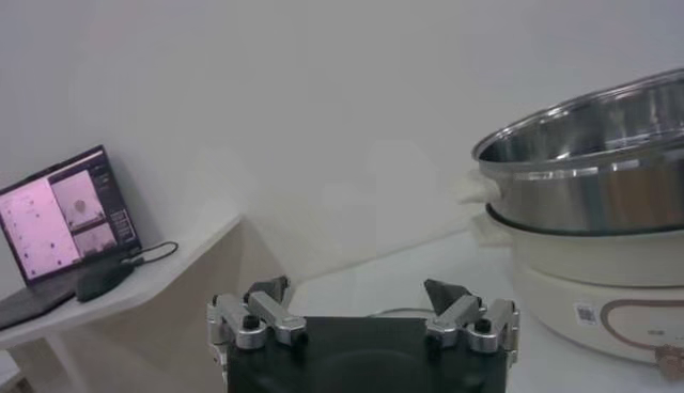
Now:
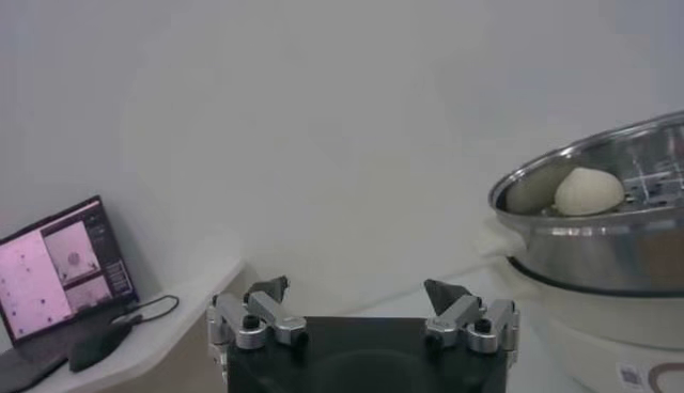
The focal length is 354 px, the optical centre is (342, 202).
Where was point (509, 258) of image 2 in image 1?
[486, 206]
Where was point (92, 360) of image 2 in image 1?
[97, 292]
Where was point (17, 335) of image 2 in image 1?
[30, 276]
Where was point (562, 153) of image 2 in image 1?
[550, 113]
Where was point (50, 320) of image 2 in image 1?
[60, 263]
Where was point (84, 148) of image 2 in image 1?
[89, 99]
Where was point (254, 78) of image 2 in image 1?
[255, 32]
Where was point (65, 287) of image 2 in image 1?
[73, 233]
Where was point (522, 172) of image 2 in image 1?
[509, 130]
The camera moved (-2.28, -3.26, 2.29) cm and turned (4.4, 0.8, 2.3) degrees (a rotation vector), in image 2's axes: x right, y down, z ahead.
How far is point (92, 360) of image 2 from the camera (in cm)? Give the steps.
Same point in image 1: (97, 292)
Lens distortion: small
With the camera's turn undone = (97, 292) rotated by (-4.4, -0.8, -2.3) degrees = (88, 333)
Parallax in y = 333 − 360 = -27 px
Pixels from centre = 333 − 202 = 131 px
Depth = (focal length × move down − pixels from centre × move ahead) / parallax = (354 × (-3.26) − 131 × 2.29) / (-27) = (-1154.04 − 299.99) / (-27) = -1454.03 / (-27) = 53.9 cm
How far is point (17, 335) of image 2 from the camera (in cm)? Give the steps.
Same point in image 1: (30, 276)
Lens distortion: small
With the camera's turn undone = (30, 276) rotated by (-4.4, -0.8, -2.3) degrees = (18, 319)
Parallax in y = 319 − 335 = -16 px
Pixels from centre = 319 − 202 = 117 px
Depth = (focal length × move down − pixels from centre × move ahead) / parallax = (354 × (-3.26) − 117 × 2.29) / (-16) = (-1154.04 − 267.93) / (-16) = -1421.97 / (-16) = 88.9 cm
